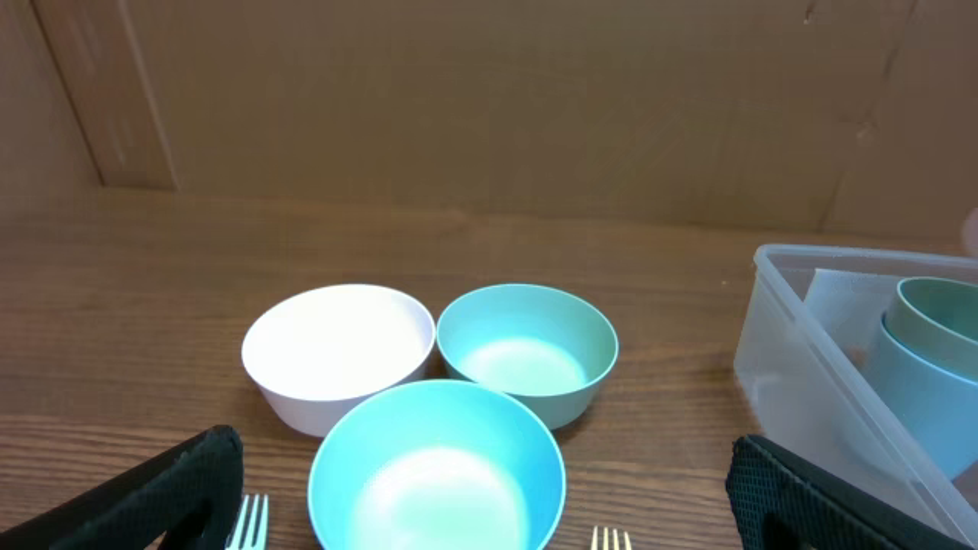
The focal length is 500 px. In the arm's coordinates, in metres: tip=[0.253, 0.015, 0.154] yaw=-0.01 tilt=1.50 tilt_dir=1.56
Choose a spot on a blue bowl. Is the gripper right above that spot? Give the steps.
Blue bowl: at (436, 475)
Where the gripper would land: below the image
Offset right in the image ≈ -0.020 m
Offset up in the image ≈ 0.119 m
Image right, in the arm's axes = (cos(yaw), sin(yaw)) = (cos(-0.01), sin(-0.01)) = (1.000, -0.010)
Image up, in the arm's axes = (-sin(yaw), cos(yaw)) = (0.010, 1.000)
Move = offset right · image right + offset up · image up = -0.020 · (1.000, -0.010) + 0.119 · (0.010, 1.000) = (-0.019, 0.119) m
Goal = tip + move = (0.253, 0.015) + (-0.019, 0.119) = (0.234, 0.134) m
Distance to move = √((-0.019)² + 0.119²) = 0.121 m
Lined up (within 0.02 m)? 0.121 ≥ 0.02, so no
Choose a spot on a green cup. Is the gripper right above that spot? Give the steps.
Green cup: at (527, 341)
Where the gripper would land: below the image
Offset right in the image ≈ 0.039 m
Offset up in the image ≈ 0.243 m
Image right, in the arm's axes = (cos(yaw), sin(yaw)) = (cos(-0.01), sin(-0.01)) = (1.000, -0.010)
Image up, in the arm's axes = (-sin(yaw), cos(yaw)) = (0.010, 1.000)
Move = offset right · image right + offset up · image up = 0.039 · (1.000, -0.010) + 0.243 · (0.010, 1.000) = (0.041, 0.243) m
Goal = tip + move = (0.253, 0.015) + (0.041, 0.243) = (0.294, 0.258) m
Distance to move = √(0.041² + 0.243²) = 0.246 m
Lined up (within 0.02 m)? 0.246 ≥ 0.02, so no
